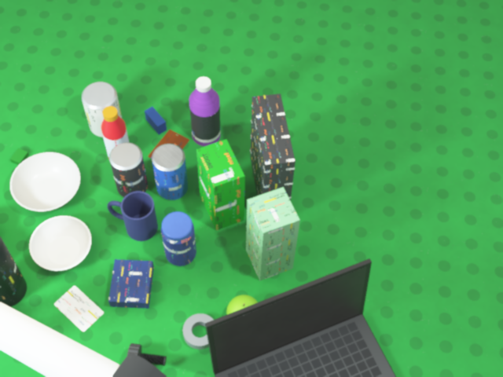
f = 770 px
Operator: At what distance from the camera does the bowl located at (45, 181) appear, in feet?
Robot: It's roughly 5.4 feet from the lens.
Operator: Please report the distance between the lens and the bottle located at (113, 129). (Unit: feet)
Robot: I'd estimate 5.1 feet.
Operator: Checking: how far is the box located at (271, 232) from my camera right now, in feet?
Robot: About 4.5 feet from the camera.
Operator: what depth is the card located at (78, 309) at
(Unit: feet)
Robot: Close to 4.9 feet.
Operator: From where the camera is, is the point at (454, 16) the more distant one compared to the point at (310, 285)?
Robot: yes
Operator: Based on this photo, what's the distance between the card located at (78, 309) and the bottle located at (113, 129), in feet?
Robot: Close to 1.2 feet.
